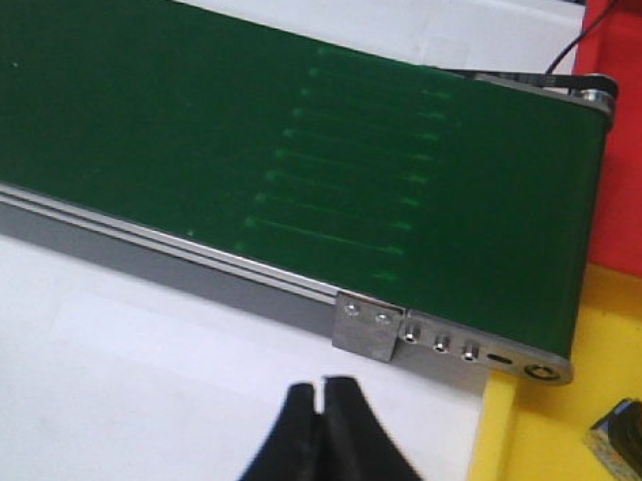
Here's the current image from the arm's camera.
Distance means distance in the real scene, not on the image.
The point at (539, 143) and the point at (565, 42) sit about 171 mm from each other.
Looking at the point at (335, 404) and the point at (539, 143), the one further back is the point at (539, 143).
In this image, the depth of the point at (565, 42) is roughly 498 mm.
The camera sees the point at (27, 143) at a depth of 357 mm.
